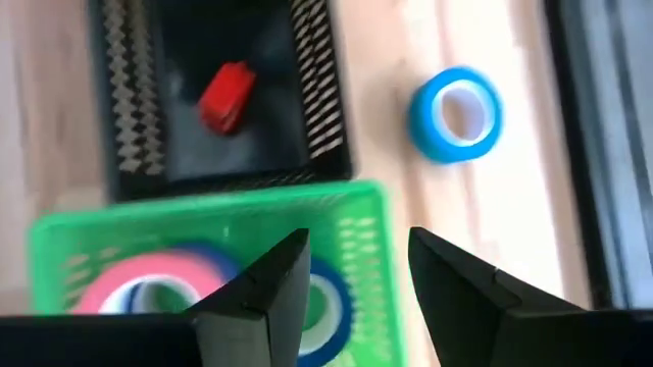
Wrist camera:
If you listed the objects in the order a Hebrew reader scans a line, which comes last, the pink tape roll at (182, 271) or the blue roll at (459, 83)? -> the pink tape roll
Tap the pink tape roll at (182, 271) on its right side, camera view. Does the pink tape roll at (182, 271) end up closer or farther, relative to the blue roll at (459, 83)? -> farther
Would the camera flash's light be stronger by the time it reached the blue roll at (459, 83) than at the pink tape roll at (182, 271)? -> no
